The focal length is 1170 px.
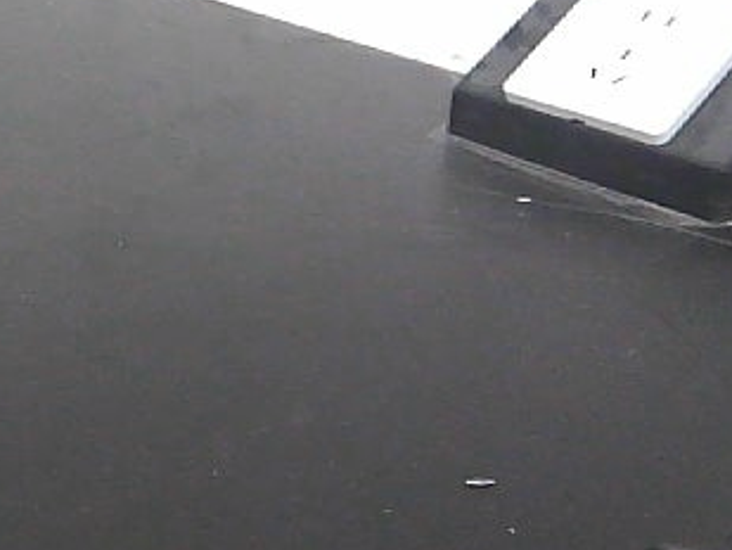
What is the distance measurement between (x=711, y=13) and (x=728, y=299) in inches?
7.02

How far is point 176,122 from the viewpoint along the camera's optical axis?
1.981ft

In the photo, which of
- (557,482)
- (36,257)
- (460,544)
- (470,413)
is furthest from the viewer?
(36,257)

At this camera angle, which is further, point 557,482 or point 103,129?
point 103,129

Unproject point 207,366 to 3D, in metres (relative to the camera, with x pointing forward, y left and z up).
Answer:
(0.378, 0.052, -0.030)

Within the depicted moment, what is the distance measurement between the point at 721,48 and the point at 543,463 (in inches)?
11.06

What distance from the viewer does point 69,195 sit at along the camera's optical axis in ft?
1.646

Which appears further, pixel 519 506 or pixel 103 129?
pixel 103 129

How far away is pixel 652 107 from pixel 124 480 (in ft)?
1.060

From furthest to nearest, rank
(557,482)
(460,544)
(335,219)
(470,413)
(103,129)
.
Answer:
(103,129) → (335,219) → (470,413) → (557,482) → (460,544)

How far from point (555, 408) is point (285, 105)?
315 mm

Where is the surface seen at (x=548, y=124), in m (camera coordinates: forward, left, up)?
(0.566, -0.084, 0.070)

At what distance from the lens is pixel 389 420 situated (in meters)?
0.358

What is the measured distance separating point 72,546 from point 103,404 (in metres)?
0.069

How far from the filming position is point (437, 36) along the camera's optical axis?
2.373 feet

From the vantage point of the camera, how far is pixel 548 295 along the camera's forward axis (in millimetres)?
447

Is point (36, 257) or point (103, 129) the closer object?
point (36, 257)

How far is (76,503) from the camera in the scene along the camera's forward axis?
305 mm

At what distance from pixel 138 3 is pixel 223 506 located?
58.8 cm

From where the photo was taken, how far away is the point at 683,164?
518mm

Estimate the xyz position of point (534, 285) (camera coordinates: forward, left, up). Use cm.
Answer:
(45.3, -6.3, -0.4)

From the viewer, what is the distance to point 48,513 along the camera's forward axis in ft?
0.982

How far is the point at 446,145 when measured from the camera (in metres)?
0.598
